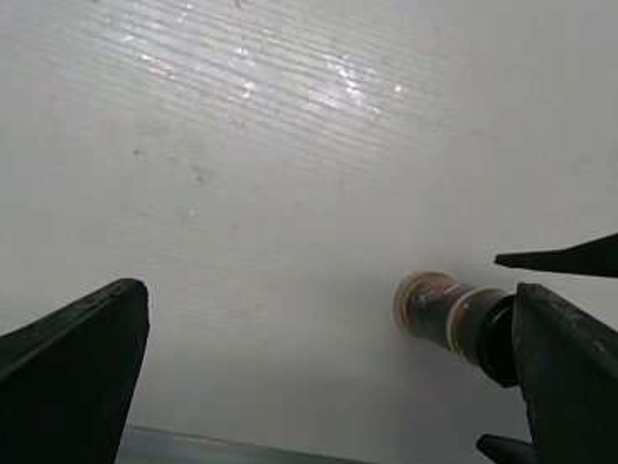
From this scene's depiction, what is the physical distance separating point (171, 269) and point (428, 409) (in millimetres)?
172

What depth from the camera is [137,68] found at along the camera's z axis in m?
0.342

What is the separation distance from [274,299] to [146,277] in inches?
2.71

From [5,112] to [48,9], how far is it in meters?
0.055

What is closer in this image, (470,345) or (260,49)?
(470,345)

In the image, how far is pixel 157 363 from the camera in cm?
35.4

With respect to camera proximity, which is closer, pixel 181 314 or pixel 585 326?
pixel 585 326

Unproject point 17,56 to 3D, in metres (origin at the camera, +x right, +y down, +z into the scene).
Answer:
(-0.141, -0.085, 0.329)

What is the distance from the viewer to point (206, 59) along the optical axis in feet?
1.149

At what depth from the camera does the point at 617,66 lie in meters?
0.412

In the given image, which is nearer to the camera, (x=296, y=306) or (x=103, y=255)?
(x=103, y=255)

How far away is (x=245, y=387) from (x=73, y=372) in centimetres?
25.8

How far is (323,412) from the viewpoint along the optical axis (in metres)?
0.378

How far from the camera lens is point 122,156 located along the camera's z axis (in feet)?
1.125

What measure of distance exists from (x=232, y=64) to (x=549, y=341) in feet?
0.891

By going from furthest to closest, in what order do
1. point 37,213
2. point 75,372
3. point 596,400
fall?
point 37,213 → point 75,372 → point 596,400

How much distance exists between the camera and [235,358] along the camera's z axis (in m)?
0.364

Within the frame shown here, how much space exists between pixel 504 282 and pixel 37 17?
29.5 cm

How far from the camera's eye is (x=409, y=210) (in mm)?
383

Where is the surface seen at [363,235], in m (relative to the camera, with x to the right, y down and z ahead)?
(0.032, 0.002, 0.377)

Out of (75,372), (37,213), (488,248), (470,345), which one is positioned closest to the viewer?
(75,372)

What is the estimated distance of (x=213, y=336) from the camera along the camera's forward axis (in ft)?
1.181

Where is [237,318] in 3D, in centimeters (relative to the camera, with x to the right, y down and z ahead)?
(-3.8, 4.6, 36.2)
